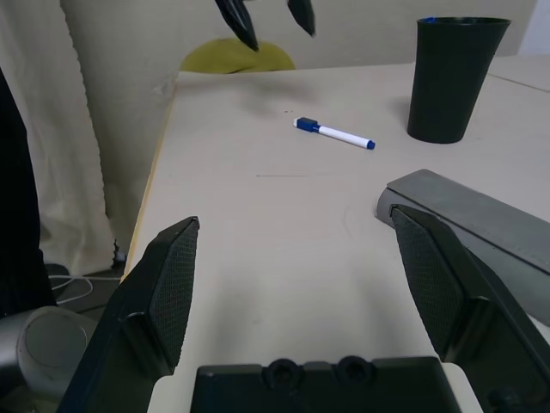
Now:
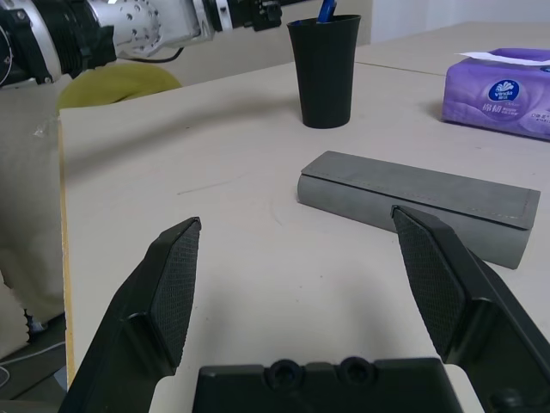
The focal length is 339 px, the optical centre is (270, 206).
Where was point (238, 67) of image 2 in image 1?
[357, 59]
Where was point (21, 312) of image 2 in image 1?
[112, 241]
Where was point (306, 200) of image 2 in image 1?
[384, 216]
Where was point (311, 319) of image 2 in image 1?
[348, 349]
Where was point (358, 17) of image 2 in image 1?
[507, 22]
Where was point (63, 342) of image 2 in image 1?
hidden
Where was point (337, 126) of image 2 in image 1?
[445, 142]
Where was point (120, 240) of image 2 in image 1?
[192, 207]
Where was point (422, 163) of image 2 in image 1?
[539, 209]
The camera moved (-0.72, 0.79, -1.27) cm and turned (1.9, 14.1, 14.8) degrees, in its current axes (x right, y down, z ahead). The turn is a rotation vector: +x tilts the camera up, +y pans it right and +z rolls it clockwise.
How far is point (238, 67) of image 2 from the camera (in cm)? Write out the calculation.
In image 1: (357, 59)
Lens distortion: small
With the camera's turn undone = (357, 59) rotated by (-1.9, -14.1, -14.8) degrees = (235, 68)
Shift in x = 235 - 238 = -3 px, too small to triangulate
Depth ≈ 114.5 cm
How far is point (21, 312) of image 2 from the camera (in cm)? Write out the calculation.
In image 1: (112, 241)
Lens distortion: small
With the camera's turn undone = (112, 241) rotated by (-1.9, -14.1, -14.8) degrees = (14, 317)
Shift in x = 14 - 21 = -7 px, too small to triangulate
Depth ≈ 98.2 cm
